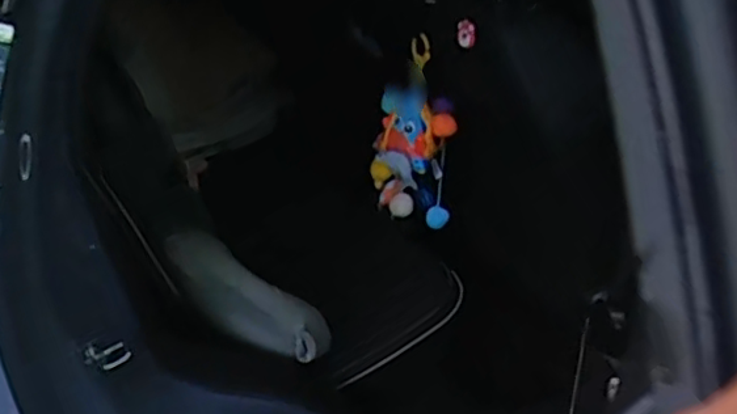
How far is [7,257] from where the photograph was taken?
2.221 ft

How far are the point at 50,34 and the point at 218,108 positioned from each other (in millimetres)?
1102

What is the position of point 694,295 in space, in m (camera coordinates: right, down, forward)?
(0.122, 0.033, 0.288)

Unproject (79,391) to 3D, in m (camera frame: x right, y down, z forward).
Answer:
(-0.287, 0.183, 0.764)

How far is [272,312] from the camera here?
3.624 feet

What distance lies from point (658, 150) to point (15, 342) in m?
0.583

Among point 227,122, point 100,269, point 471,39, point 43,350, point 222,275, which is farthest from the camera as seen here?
point 227,122

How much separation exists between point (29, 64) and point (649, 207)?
1.991ft

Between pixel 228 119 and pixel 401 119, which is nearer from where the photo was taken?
pixel 401 119

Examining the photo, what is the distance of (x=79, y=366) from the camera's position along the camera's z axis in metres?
0.769

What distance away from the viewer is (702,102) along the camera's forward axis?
0.263m

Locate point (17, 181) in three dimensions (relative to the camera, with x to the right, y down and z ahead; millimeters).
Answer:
(-325, -24, 714)

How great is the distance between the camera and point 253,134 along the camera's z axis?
191.5 centimetres

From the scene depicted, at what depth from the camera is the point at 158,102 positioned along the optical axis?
169.9 cm

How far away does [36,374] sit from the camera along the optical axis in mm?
708

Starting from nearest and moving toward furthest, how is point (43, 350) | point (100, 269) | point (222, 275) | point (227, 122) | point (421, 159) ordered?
point (43, 350) → point (100, 269) → point (222, 275) → point (421, 159) → point (227, 122)

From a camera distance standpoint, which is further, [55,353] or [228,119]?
[228,119]

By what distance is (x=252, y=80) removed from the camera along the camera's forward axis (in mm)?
1881

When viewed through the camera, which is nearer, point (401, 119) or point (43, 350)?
point (43, 350)

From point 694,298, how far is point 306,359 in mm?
864

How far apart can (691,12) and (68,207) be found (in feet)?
2.192

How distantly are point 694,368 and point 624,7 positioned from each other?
0.463 feet

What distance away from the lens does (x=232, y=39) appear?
182.5 centimetres
